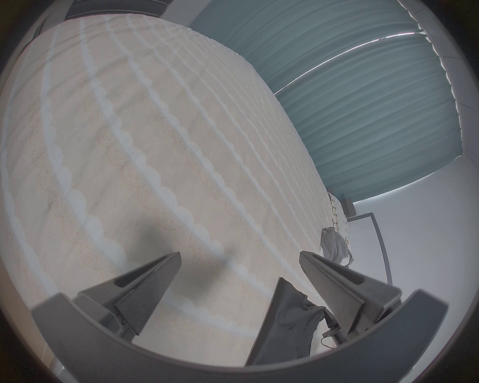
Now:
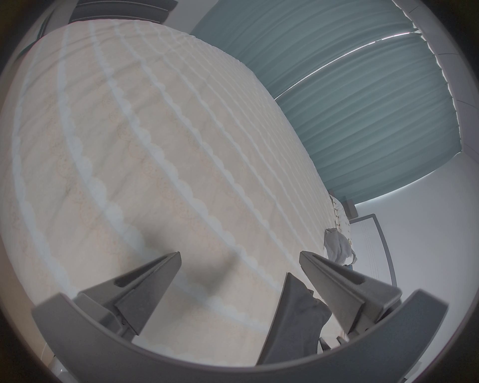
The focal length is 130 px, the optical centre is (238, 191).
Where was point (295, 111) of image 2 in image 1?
[295, 106]
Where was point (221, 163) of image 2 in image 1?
[210, 165]
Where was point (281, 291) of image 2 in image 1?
[273, 297]
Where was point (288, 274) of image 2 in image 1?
[280, 279]
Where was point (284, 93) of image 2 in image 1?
[284, 88]
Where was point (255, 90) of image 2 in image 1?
[253, 84]
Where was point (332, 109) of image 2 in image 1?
[333, 105]
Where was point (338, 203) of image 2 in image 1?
[337, 201]
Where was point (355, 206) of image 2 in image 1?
[354, 204]
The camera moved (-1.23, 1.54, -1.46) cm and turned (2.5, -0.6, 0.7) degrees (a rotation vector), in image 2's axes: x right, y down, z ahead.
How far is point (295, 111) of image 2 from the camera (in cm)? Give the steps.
In image 1: (295, 106)
Lens distortion: too large to triangulate
Depth by eye ~ 123.0 cm
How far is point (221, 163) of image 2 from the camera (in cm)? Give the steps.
In image 1: (210, 165)
Lens distortion: small
With the camera's turn undone = (210, 165) rotated by (-2.5, 0.6, -0.7) degrees = (211, 171)
Shift in x = 211 - 221 = -10 px
Pixels from centre = 211 - 238 = -27 px
Depth = (focal length * move right - pixels from centre * move ahead) / shift = (130 * (-1.23) - (-27) * (-1.46)) / (-10) = (-159.9 - 39.42) / (-10) = -199.32 / (-10) = 19.9 cm
